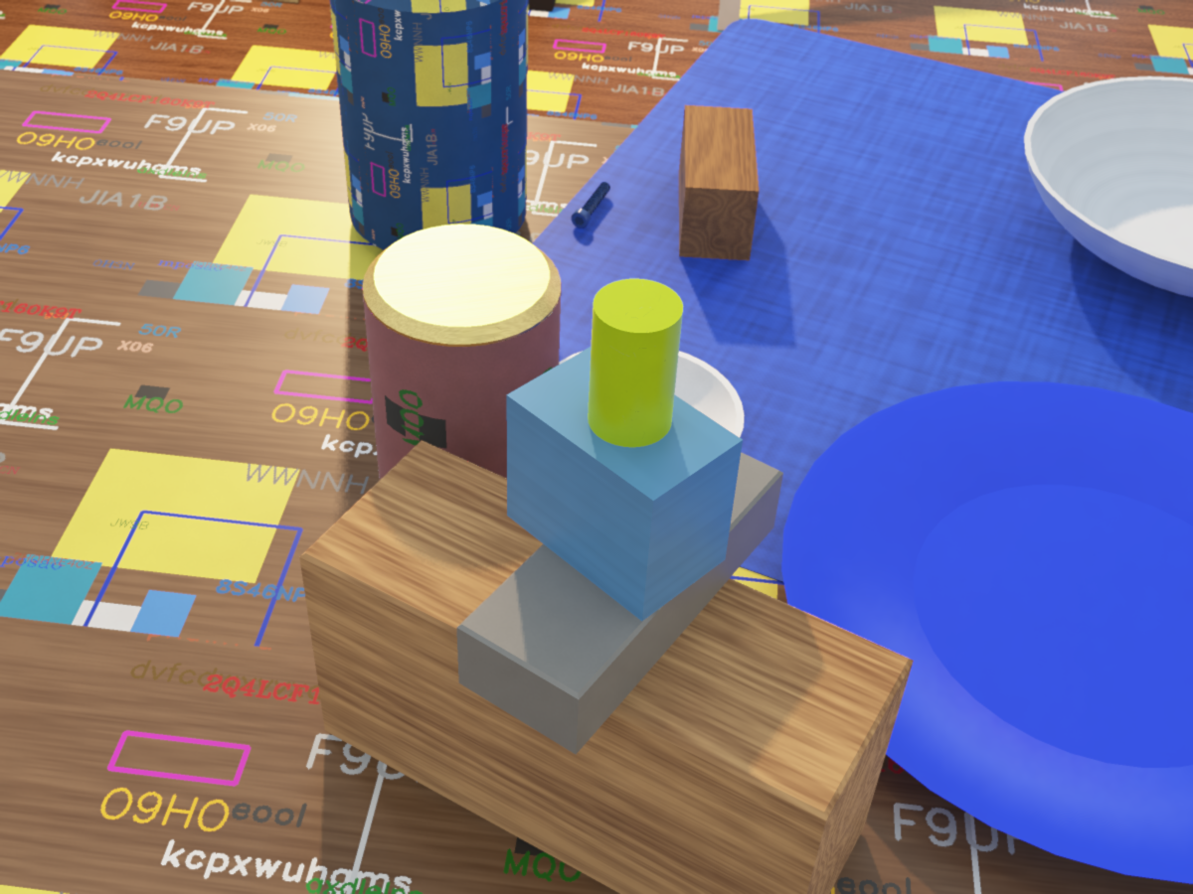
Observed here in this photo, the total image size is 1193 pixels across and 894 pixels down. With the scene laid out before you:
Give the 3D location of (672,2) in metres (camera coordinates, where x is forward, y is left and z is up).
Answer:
(2.575, -0.138, 0.807)

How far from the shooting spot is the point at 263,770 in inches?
18.46

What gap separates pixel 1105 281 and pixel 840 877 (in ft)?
1.220

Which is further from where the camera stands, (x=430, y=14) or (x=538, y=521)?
(x=430, y=14)

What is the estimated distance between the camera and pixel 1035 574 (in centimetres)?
54.2

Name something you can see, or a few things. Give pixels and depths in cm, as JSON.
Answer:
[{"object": "block", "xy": [717, 183], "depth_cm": 67.4}, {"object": "bolt", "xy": [590, 207], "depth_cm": 71.4}]

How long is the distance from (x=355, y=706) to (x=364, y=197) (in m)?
0.294

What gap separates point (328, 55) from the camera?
2.374 m

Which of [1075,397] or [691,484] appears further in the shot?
[1075,397]

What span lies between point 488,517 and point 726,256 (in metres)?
0.300

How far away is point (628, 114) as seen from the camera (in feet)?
7.437

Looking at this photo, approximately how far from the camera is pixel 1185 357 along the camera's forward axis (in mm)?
653

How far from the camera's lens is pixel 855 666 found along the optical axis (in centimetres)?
39.8

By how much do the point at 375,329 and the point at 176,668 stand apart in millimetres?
143

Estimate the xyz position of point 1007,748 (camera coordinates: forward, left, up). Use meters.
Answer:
(0.476, -0.138, -0.101)

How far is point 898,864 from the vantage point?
17.80 inches

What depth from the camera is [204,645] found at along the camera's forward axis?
50.7cm
